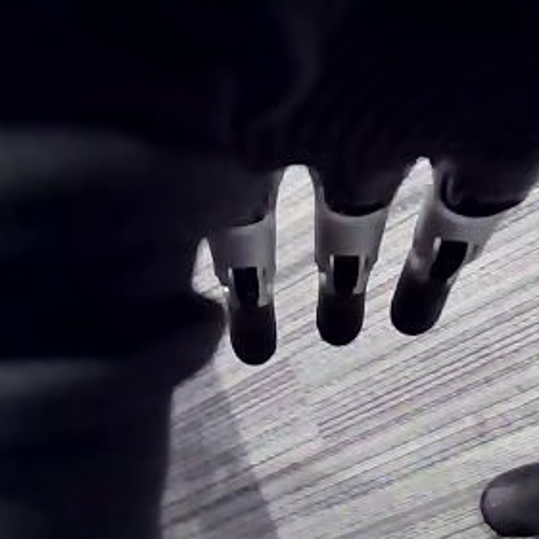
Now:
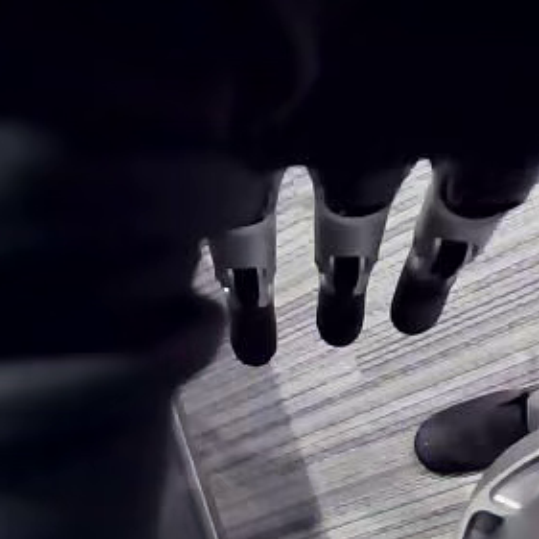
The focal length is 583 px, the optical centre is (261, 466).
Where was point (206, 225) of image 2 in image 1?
on the gripper
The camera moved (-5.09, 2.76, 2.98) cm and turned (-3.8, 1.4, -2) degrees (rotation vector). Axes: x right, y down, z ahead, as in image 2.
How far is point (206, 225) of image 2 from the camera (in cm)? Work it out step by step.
In image 1: it moves with the camera, so can't triangulate
Depth by eye ≈ 5.8 cm
